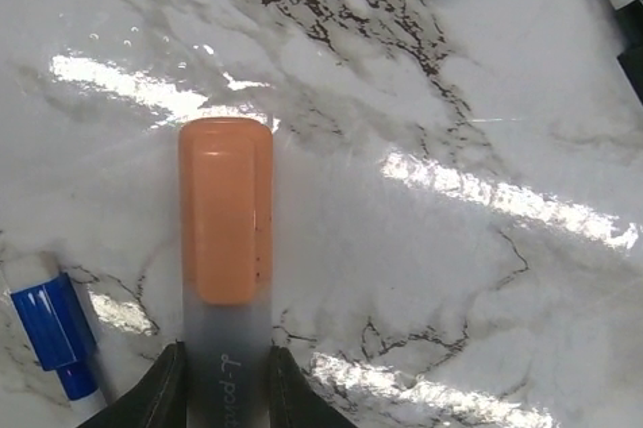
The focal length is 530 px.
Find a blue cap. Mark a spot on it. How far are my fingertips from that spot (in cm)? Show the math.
Where the fingertips would meet: pixel (232, 360), depth ≈ 14.9 cm
Blue cap: pixel (49, 307), depth ≈ 13.6 cm
Ahead = object depth − fingertip depth = 13.6 − 14.9 = -1.3 cm
Right of the fingertips ≈ -4.7 cm
Down from the fingertips ≈ -1.5 cm
Straight-line distance = √(ahead² + right² + down²) = √((-1.3)² + (-4.7)² + (-1.5)²) = 5.1 cm
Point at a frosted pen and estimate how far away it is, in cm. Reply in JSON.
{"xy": [226, 153], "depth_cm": 12.2}
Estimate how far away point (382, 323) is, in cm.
15.3
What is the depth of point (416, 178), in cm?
14.4
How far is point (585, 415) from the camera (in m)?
0.161
